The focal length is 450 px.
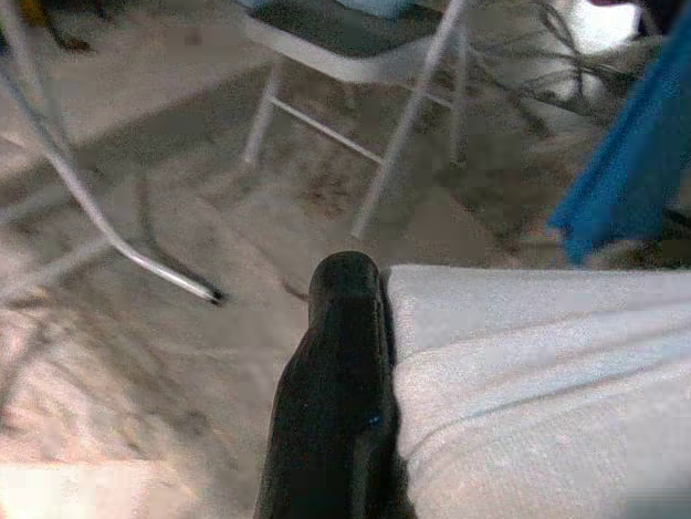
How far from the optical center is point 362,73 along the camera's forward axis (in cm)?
81.8

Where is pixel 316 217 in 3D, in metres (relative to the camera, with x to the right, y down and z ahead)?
(-0.068, -0.101, 1.085)

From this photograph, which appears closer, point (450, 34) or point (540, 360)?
point (540, 360)

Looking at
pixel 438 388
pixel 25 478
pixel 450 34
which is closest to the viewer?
pixel 438 388

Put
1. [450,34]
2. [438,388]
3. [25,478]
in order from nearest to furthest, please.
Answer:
1. [438,388]
2. [25,478]
3. [450,34]

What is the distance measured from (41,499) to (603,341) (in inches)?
35.36

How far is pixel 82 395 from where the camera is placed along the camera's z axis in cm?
80.6

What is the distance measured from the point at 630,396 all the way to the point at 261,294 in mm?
902

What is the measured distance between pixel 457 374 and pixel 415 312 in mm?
15

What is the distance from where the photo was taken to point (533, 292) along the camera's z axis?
0.248 ft

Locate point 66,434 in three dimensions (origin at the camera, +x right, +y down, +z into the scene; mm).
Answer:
(-473, 297, 766)

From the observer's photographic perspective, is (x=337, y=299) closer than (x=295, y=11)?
Yes

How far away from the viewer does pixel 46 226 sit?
1.042 meters

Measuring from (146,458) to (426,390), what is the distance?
32.47 inches

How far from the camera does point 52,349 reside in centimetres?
85.5

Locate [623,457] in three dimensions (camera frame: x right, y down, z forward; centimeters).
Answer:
(3.7, 2.7, 6.0)

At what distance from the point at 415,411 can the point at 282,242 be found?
0.982m

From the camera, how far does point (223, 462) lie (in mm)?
743

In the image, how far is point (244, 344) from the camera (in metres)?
0.867

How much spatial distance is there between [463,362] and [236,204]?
3.587 feet

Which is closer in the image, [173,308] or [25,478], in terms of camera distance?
[25,478]

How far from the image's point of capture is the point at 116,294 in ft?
3.049

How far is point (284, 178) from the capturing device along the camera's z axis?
1175mm
